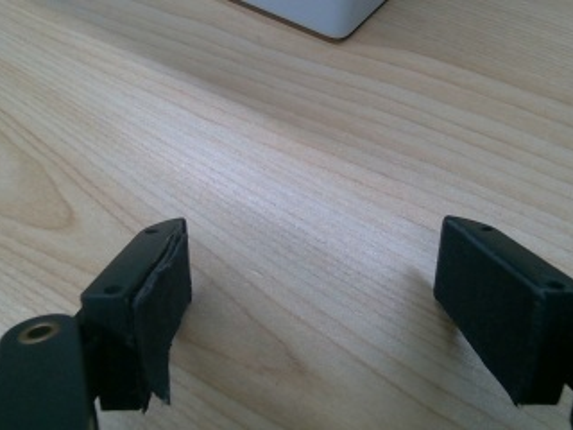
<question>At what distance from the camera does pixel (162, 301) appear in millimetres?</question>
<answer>71</answer>
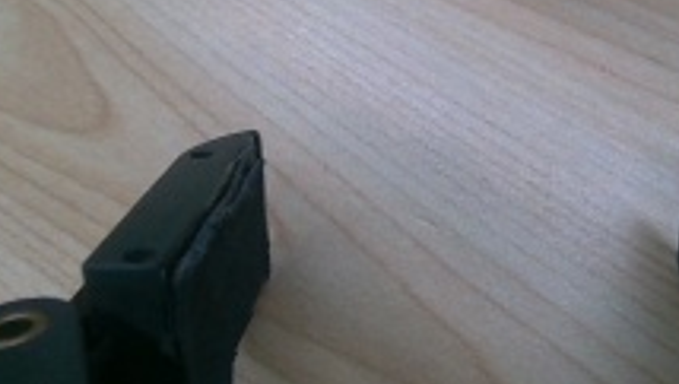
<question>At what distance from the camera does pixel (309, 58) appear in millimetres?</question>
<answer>125</answer>
